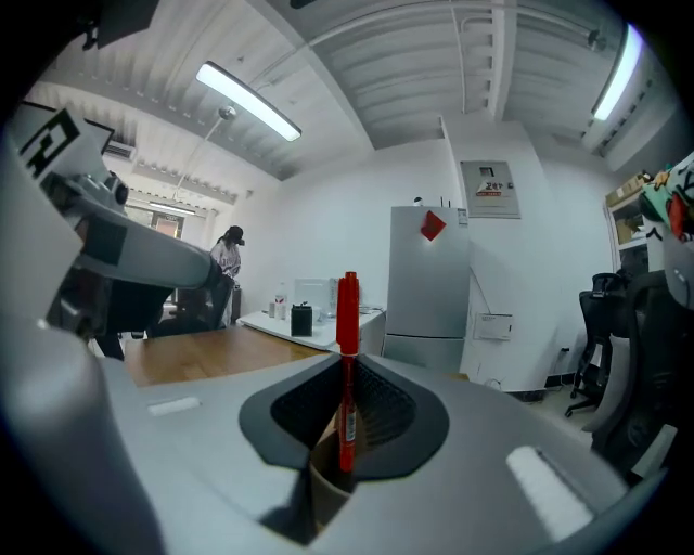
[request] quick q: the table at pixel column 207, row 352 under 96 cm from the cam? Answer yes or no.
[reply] Yes.
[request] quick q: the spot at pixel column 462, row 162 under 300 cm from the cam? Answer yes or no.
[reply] Yes.
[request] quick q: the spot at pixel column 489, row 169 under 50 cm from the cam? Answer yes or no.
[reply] No.
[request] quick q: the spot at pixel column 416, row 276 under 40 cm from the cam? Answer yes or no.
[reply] No.
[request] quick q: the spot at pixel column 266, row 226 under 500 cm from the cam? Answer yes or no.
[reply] Yes.
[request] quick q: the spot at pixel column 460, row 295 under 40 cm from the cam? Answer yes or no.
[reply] No.
